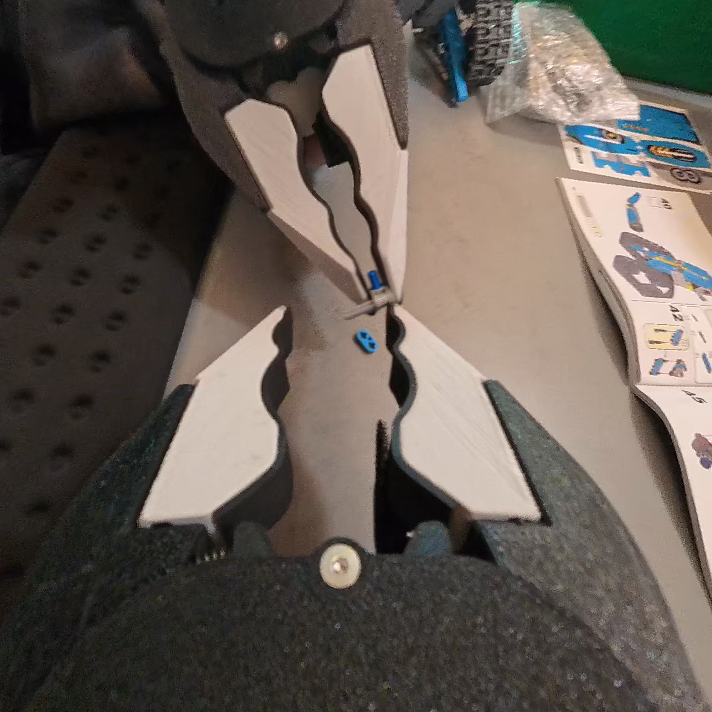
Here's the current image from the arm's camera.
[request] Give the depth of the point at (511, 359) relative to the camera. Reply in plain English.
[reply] Along the camera's viewing axis, the point at (511, 359) is 22.7 cm out.
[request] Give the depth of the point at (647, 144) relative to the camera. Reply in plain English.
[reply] Along the camera's viewing axis, the point at (647, 144) is 34.7 cm out.
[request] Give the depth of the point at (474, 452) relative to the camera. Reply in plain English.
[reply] Along the camera's viewing axis, the point at (474, 452) is 7.5 cm out.
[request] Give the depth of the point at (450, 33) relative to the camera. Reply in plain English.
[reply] Along the camera's viewing axis, the point at (450, 33) is 29.1 cm out.
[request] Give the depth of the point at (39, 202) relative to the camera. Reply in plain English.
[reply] Along the camera's viewing axis, the point at (39, 202) is 18.0 cm out.
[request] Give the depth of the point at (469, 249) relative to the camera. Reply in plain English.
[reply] Along the camera's viewing axis, the point at (469, 249) is 25.4 cm out.
